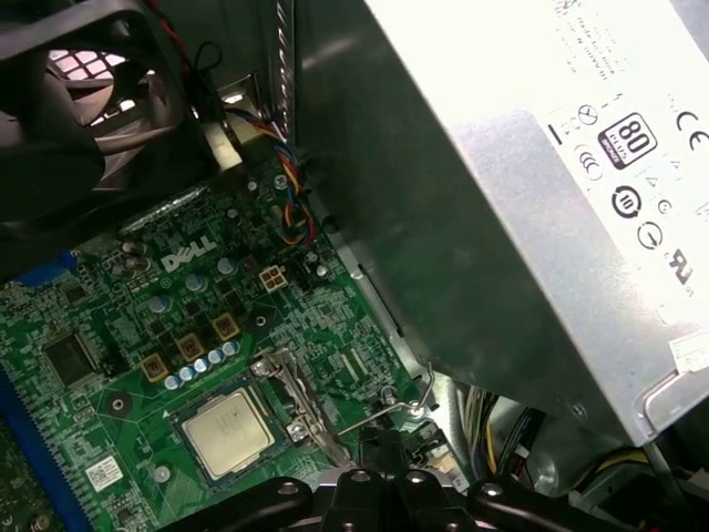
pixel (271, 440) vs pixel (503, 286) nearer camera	Pixel (503, 286)
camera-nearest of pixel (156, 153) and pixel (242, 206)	Pixel (156, 153)
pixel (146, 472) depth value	20.0 cm
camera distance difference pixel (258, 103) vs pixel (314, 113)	5.1 cm
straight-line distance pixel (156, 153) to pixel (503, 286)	12.4 cm
